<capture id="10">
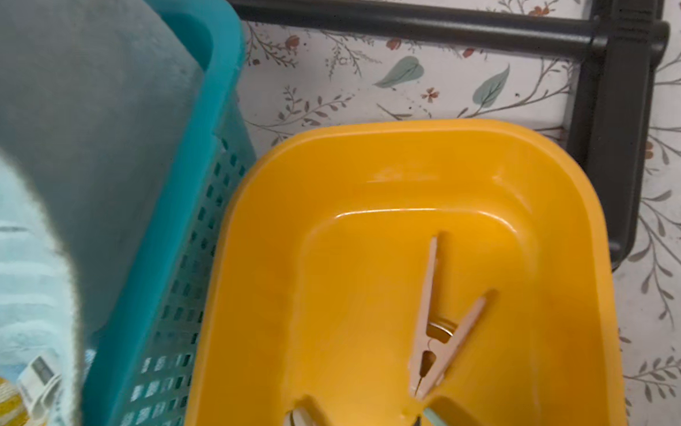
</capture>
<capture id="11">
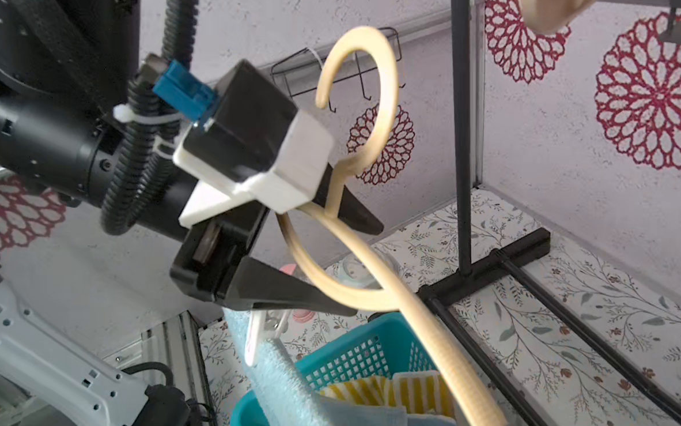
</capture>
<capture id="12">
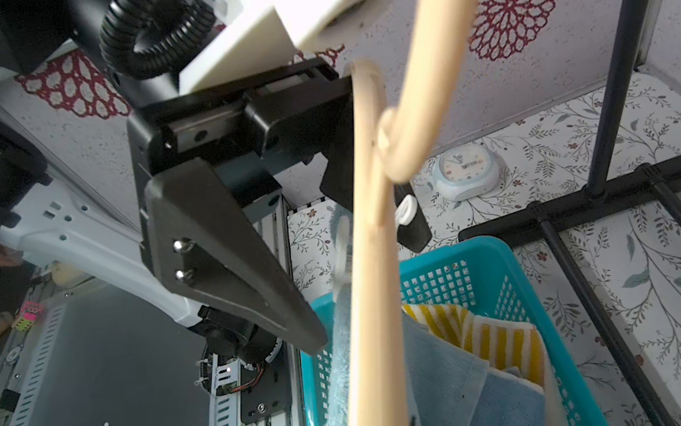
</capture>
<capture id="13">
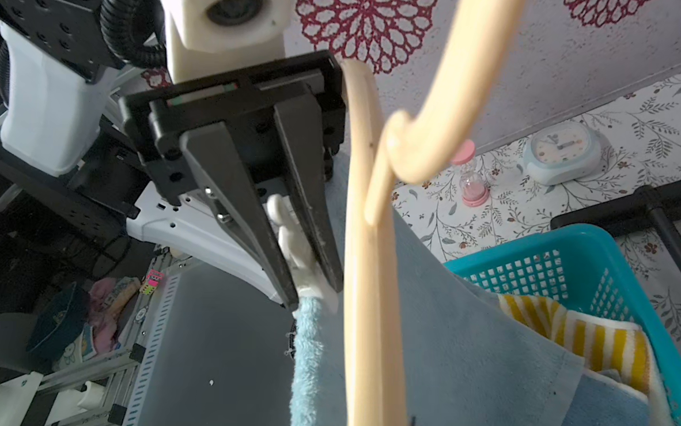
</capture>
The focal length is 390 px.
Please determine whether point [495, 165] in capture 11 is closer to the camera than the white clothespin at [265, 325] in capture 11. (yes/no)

No.

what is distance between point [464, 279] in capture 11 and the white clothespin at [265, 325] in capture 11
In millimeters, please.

494mm.

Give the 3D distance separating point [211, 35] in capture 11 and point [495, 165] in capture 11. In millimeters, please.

650mm.

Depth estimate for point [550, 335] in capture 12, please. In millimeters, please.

348mm.

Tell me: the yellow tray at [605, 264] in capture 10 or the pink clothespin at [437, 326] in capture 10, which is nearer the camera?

The yellow tray.

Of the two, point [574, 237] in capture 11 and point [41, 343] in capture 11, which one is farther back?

Point [574, 237] in capture 11.

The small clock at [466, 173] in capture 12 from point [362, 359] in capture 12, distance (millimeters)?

588mm.

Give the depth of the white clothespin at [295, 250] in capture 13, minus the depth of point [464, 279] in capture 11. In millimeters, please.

-497mm.

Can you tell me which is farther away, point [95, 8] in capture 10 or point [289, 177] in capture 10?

Point [289, 177] in capture 10.

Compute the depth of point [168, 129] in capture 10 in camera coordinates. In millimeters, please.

170mm.

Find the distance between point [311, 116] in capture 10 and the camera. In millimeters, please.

280mm.

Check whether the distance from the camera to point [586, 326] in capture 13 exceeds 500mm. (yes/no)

No.

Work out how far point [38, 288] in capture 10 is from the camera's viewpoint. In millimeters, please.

128mm.

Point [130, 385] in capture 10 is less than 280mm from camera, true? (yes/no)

Yes.

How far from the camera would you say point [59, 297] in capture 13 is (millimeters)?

1432mm.

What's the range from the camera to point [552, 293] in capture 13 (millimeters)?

440mm.

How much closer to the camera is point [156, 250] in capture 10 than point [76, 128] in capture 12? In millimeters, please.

530mm.

